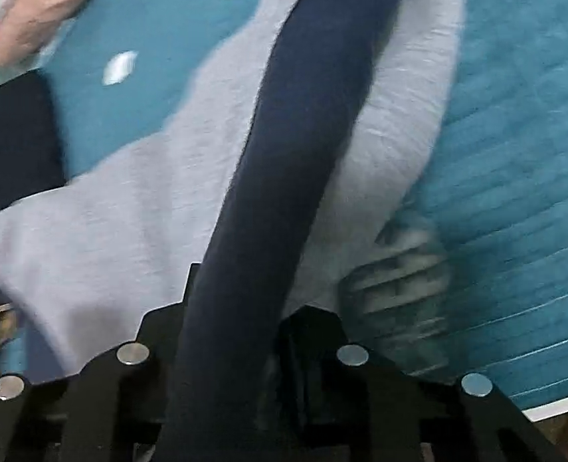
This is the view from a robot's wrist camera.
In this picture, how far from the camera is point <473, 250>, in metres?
about 0.174 metres
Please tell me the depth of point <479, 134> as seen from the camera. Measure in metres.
about 0.175 metres
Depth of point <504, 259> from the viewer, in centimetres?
about 16.5 centimetres
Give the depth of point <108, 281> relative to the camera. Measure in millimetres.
about 277 millimetres
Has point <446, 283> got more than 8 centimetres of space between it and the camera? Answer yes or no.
yes
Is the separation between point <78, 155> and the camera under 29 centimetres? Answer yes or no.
no
